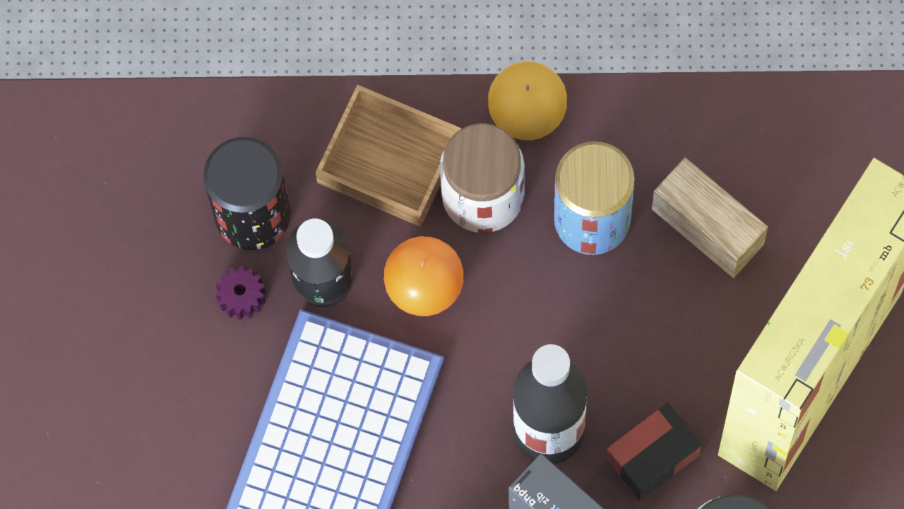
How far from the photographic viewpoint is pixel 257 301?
3184 mm

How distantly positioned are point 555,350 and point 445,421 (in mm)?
249

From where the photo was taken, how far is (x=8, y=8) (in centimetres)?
425.9

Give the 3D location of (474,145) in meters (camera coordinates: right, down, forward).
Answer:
(0.019, -0.092, 3.135)

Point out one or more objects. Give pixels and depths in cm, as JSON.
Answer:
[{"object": "block", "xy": [709, 217], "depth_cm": 316.0}, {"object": "box", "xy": [818, 330], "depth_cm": 288.9}]

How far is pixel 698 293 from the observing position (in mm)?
3202

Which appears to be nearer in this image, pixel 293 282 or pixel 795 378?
pixel 795 378

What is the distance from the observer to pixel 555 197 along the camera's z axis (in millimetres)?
3139

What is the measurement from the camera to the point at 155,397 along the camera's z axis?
10.451 ft

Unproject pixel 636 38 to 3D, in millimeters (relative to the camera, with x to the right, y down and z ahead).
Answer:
(210, -245, 4235)

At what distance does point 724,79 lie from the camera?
10.678ft

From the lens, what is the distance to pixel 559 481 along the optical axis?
118.07 inches

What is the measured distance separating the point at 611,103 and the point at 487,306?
0.212 meters

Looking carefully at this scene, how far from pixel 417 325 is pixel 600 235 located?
17.9cm

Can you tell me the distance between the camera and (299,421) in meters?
3.160

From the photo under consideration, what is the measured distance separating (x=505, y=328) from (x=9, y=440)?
17.07 inches

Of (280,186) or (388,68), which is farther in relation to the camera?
(388,68)
